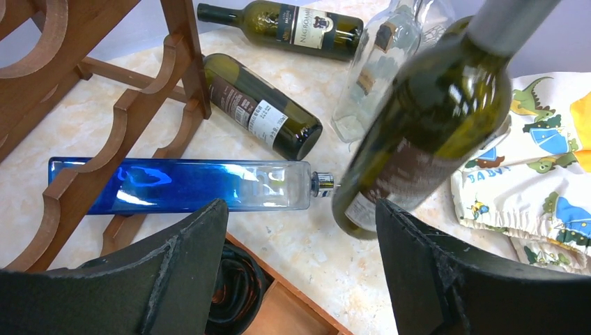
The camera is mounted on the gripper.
1. Which of the blue bottle near (x=152, y=186) or the wine bottle near (x=444, y=112) would a right-to-left scan of the image pass over second?
The blue bottle.
2. Which way in the image would the blue bottle near (x=152, y=186) need to slide to cover the wine bottle near (x=444, y=112), left or right?
Right.
3. If the camera moved only as far as the wine bottle near (x=444, y=112) is away, would it still fall short of the blue bottle near (x=152, y=186)?
Yes.
4. If the items were listed from top to bottom as they appear in the image, would the wine bottle near (x=444, y=112) come before the blue bottle near (x=152, y=186)?
Yes.
